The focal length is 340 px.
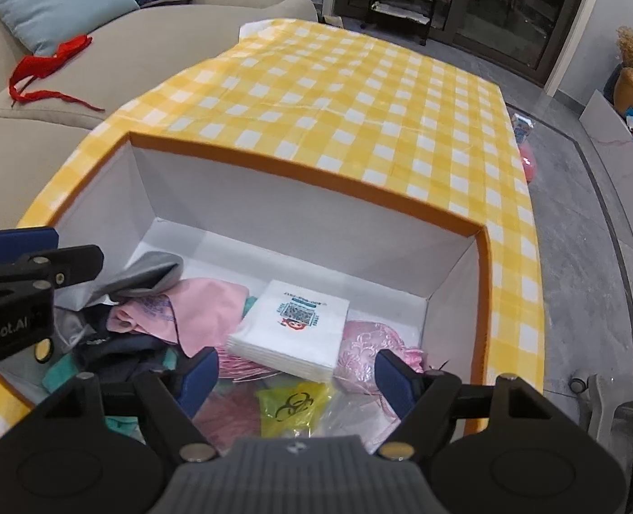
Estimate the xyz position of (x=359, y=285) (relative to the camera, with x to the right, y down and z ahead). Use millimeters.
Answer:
(39, 25, 299)

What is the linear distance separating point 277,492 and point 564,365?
98.2 cm

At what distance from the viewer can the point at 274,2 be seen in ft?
2.912

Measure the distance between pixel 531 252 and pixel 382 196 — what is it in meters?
0.265

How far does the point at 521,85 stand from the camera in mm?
1755

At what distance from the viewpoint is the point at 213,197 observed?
272mm

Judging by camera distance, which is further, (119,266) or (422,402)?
(119,266)

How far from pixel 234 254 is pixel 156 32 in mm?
730

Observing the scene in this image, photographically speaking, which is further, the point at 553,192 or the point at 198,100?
the point at 553,192

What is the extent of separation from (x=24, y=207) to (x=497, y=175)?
0.663 m

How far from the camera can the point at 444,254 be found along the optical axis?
0.797 feet

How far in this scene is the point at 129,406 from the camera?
0.076 metres

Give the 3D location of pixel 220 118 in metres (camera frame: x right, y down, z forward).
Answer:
(-0.130, -0.193, 0.429)

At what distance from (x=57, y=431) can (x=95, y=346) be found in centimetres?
16.0

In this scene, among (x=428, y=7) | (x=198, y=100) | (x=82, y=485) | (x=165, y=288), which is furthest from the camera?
(x=428, y=7)

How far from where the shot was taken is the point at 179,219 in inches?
12.24

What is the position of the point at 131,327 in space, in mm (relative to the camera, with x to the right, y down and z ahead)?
(-120, 45, 194)

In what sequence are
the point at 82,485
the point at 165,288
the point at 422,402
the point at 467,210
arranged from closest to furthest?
the point at 82,485 → the point at 422,402 → the point at 165,288 → the point at 467,210

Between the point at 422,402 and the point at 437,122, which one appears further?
the point at 437,122

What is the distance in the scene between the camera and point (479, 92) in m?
0.607

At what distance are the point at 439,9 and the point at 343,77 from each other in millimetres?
2041

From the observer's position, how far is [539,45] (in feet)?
5.653

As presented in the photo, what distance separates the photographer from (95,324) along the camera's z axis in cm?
18.7
